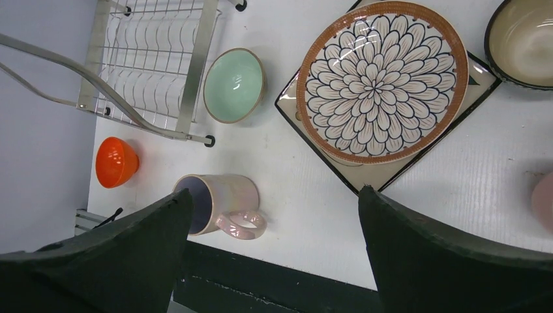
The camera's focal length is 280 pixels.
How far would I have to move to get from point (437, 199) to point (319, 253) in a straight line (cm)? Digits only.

17.8

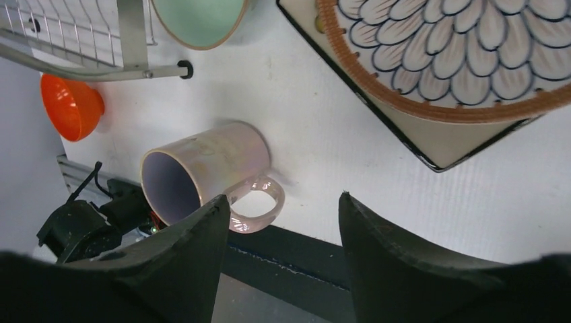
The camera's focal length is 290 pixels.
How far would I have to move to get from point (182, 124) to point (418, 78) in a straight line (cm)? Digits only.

31.2

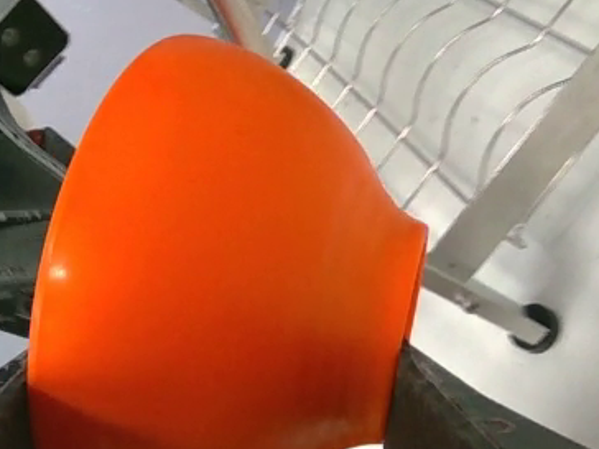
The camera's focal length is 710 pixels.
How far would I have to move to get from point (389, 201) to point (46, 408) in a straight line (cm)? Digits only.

7.5

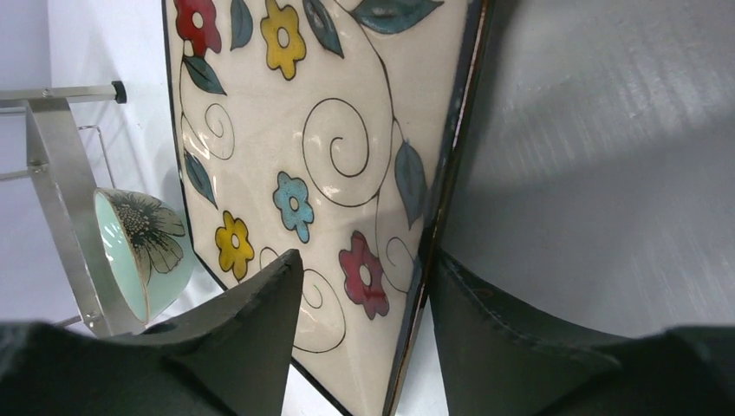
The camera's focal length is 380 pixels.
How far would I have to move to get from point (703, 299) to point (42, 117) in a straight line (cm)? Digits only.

49.0

